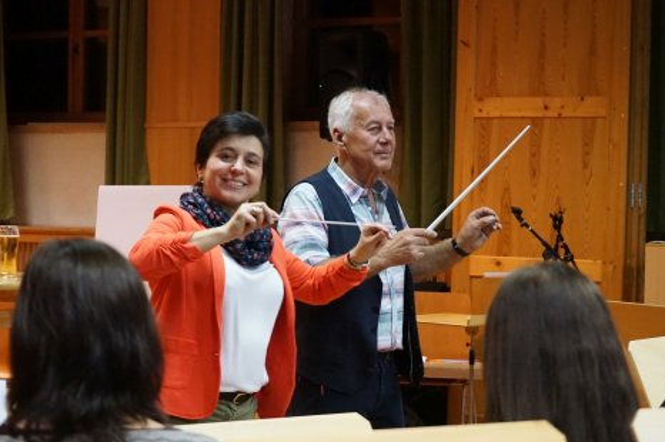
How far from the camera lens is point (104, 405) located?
2.90m

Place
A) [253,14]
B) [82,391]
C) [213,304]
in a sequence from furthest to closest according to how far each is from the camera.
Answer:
[253,14], [213,304], [82,391]

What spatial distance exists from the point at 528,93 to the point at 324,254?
5.66m

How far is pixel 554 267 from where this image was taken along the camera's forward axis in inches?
130

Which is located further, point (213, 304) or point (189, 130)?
point (189, 130)

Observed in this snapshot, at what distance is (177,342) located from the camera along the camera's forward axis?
5.10 meters

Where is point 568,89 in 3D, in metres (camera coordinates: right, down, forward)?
(1.15, -0.64, 11.33)

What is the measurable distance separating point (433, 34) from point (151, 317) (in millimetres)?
9421

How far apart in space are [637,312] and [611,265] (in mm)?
3964

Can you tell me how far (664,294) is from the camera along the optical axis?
10863mm

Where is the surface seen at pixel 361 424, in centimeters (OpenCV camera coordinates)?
(5, 32, 366)

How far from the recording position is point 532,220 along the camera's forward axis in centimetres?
1136

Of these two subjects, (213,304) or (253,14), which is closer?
(213,304)

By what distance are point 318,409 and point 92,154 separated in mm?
9131

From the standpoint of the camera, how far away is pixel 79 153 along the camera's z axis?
1493 cm

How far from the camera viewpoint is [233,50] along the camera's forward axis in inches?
523

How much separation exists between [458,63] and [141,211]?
4.32m

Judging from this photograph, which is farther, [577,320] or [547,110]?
[547,110]

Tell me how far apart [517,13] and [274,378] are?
6341 mm

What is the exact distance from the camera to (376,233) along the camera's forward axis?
5.52 metres

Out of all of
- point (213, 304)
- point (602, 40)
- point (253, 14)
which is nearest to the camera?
point (213, 304)

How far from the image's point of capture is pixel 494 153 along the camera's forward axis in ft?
37.6

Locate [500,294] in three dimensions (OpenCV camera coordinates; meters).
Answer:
(0.24, 0.10, 3.28)
